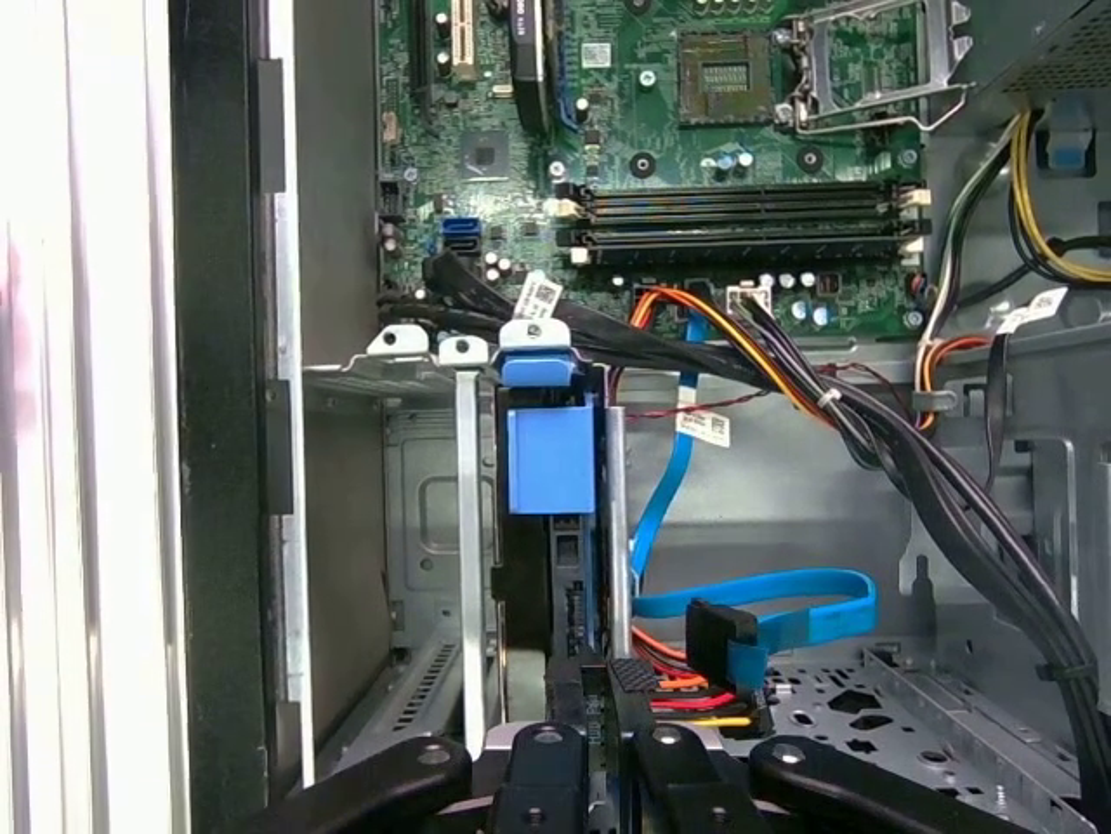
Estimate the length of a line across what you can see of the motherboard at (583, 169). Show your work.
Physical size ≈ 24.4 cm
Edge pixels: (382, 169), (920, 169)
Size in the image = 920 - 382 = 538 px
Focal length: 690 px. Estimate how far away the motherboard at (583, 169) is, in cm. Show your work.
Depth = focal length * physical size / size in the image = 690 * 24.4 / 538 = 31.3 cm
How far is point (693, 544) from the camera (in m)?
0.33
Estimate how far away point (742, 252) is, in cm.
29.3
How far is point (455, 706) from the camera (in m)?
0.24
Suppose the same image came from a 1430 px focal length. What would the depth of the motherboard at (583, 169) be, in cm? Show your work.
Depth = focal length * physical size / size in the image = 1430 * 24.4 / 538 = 64.9 cm
